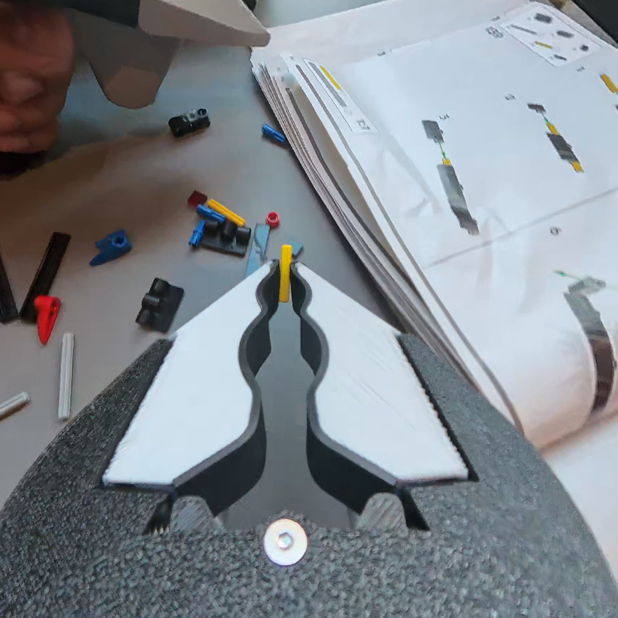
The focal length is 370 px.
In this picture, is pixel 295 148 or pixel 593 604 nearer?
pixel 593 604

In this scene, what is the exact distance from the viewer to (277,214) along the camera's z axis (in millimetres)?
198

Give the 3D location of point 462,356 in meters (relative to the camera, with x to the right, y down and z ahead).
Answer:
(0.057, 0.018, 0.145)

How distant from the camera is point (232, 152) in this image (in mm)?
211

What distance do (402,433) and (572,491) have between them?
123 mm

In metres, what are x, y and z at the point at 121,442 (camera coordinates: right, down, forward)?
(-0.035, 0.025, 0.068)

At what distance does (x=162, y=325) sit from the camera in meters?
0.18

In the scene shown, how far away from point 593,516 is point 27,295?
25.9 cm

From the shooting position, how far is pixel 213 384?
3.19 inches

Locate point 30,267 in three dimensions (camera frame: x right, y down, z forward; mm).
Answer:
(-143, -21, 181)

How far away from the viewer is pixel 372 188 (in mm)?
173

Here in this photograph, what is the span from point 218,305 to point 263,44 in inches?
5.43

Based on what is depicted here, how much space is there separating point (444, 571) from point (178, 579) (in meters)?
0.04

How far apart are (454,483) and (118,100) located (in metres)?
0.20

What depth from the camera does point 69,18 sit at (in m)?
0.13

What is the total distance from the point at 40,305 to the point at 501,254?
0.21 metres

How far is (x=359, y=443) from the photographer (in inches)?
2.79

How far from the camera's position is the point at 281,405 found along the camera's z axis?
0.18 meters

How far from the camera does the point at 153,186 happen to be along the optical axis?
20.0 cm
